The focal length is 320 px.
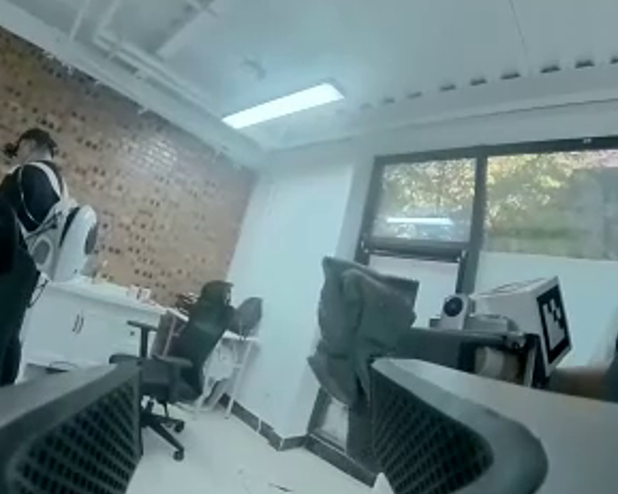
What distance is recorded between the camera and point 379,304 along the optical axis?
19.3 centimetres

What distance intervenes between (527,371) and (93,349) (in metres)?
2.759

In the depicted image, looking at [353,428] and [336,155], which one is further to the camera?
[336,155]

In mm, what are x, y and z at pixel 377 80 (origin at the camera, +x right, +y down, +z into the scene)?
(595, -1360, 2461)

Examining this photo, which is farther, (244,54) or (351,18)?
(244,54)

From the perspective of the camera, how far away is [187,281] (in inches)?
128.86

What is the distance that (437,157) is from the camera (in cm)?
279.5

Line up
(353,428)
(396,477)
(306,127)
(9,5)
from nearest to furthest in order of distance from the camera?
(396,477) < (353,428) < (9,5) < (306,127)

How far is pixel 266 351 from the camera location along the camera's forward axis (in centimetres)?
294.1

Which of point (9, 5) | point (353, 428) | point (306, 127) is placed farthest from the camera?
point (306, 127)

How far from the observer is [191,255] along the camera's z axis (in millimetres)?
3296

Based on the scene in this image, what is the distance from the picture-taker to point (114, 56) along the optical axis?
2.297 meters

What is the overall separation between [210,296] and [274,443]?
1.393 metres

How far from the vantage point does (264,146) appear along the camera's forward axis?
363.1cm

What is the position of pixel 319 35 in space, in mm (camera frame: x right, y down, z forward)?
(114, -1518, 2051)

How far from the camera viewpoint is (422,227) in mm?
2728

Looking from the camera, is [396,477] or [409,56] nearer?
[396,477]

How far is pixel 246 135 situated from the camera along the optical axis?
3.447 metres

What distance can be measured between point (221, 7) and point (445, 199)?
89.57 inches

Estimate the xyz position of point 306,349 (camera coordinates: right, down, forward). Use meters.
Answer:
(-0.008, 0.864, 2.690)

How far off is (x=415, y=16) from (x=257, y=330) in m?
2.889

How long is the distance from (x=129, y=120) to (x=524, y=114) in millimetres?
3430

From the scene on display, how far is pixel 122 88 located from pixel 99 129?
456mm
